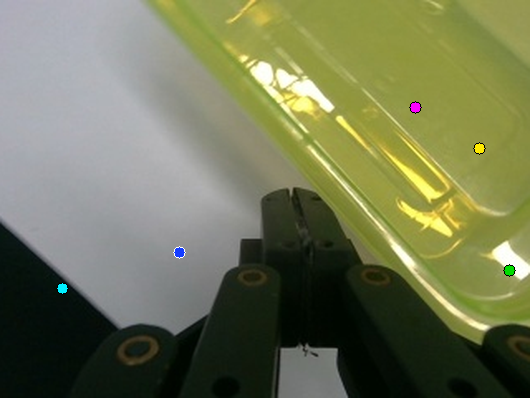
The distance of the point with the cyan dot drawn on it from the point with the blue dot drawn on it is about 2.3 inches.
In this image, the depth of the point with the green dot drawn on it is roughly 6.1 inches.
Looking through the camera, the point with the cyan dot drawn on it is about 6.2 inches away.
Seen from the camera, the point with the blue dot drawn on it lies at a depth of 5.9 inches.
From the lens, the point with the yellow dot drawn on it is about 6.2 inches away.
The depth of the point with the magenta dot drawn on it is 6.3 inches.
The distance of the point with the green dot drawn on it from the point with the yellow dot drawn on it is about 2.1 inches.
